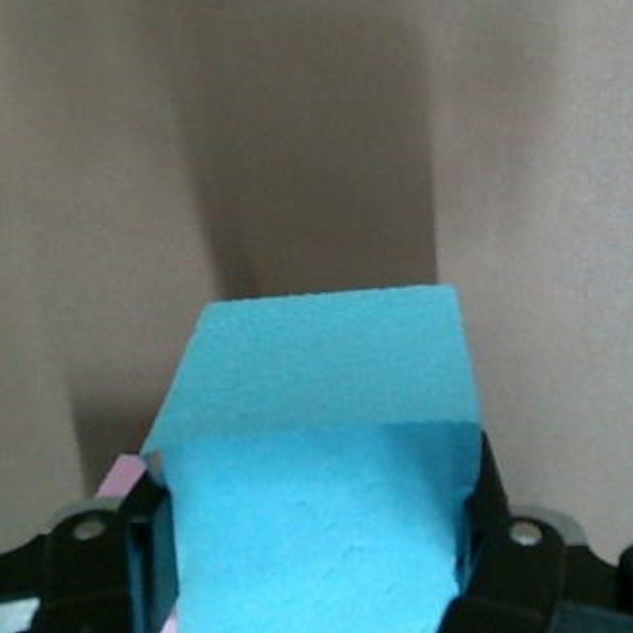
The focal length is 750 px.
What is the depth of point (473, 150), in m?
0.193
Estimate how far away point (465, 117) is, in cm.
19.1
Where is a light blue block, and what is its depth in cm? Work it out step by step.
Location: (314, 434)
Edges: (165, 474), (477, 474)
Size in pixels = 477 - 165 = 312 px
Real size: about 5.2 cm
Distance = focal length * real size / size in pixels = 750 * 5.2 / 312 = 12.5 cm
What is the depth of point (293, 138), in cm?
20.1
